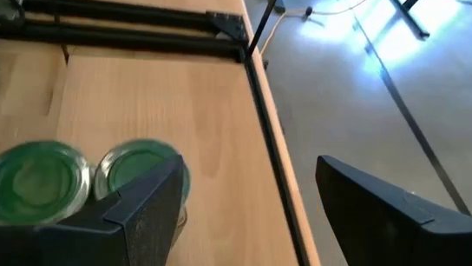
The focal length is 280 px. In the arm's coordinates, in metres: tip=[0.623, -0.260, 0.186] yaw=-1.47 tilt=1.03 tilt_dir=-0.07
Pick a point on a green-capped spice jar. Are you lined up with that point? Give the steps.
Green-capped spice jar: at (31, 188)
Going straight down, the gripper lands at: (188, 246)
Gap right in the image ≈ -0.085 m
Gap up in the image ≈ -0.004 m
Image right, in the arm's axes = (cos(yaw), sin(yaw)) = (cos(-1.47), sin(-1.47)) = (0.101, -0.995)
Image up, in the arm's axes = (-sin(yaw), cos(yaw)) = (0.995, 0.101)
Move = gap right × image right + gap up × image up = -0.085 × (0.101, -0.995) + (-0.004) × (0.995, 0.101) = (-0.013, 0.084) m
Goal = tip + move = (0.623, -0.260) + (-0.013, 0.084) = (0.610, -0.176) m
Distance to move = √((-0.013)² + 0.084²) = 0.085 m
Lined up (within 0.02 m)? 0.085 ≥ 0.02, so no
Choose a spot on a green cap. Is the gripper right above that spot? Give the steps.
Green cap: at (141, 153)
Going straight down, the gripper lands at: (188, 246)
Gap right in the image ≈ -0.044 m
Gap up in the image ≈ 0.016 m
Image right, in the arm's axes = (cos(yaw), sin(yaw)) = (cos(-1.47), sin(-1.47)) = (0.101, -0.995)
Image up, in the arm's axes = (-sin(yaw), cos(yaw)) = (0.995, 0.101)
Move = gap right × image right + gap up × image up = -0.044 × (0.101, -0.995) + 0.016 × (0.995, 0.101) = (0.011, 0.045) m
Goal = tip + move = (0.623, -0.260) + (0.011, 0.045) = (0.634, -0.215) m
Distance to move = √(0.011² + 0.045²) = 0.046 m
Lined up (within 0.02 m)? 0.046 ≥ 0.02, so no
